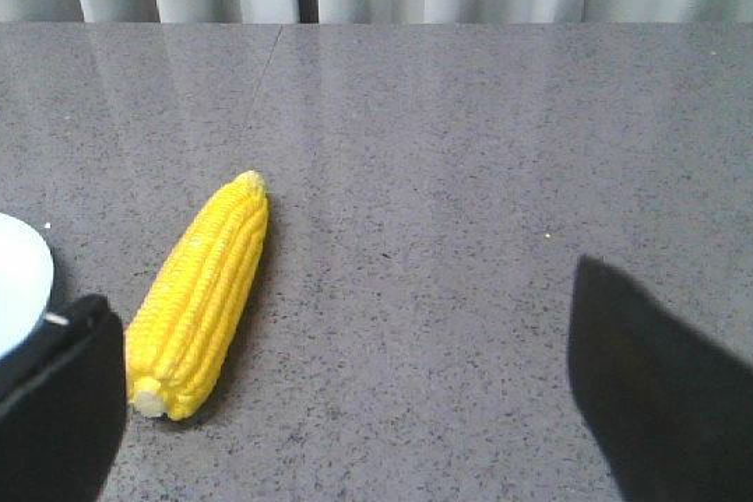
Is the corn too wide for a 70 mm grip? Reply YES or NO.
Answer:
NO.
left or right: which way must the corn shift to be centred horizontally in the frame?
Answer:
right
